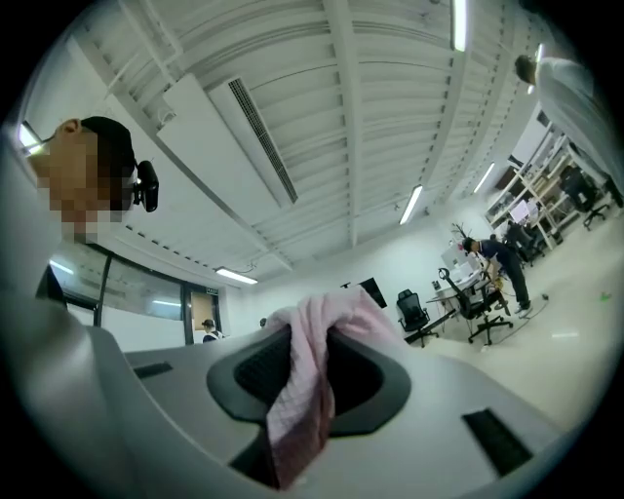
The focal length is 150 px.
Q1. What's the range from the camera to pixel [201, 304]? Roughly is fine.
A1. 2.8 m

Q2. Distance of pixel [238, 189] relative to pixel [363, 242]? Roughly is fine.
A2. 3.4 m

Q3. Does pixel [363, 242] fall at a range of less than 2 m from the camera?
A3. nope

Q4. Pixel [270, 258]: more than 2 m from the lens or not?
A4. yep

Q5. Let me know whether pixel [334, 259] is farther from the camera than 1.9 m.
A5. yep

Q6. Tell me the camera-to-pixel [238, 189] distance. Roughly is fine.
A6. 1.4 m

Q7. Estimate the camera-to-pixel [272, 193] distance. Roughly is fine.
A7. 1.6 m

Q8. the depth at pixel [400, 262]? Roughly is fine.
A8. 3.5 m

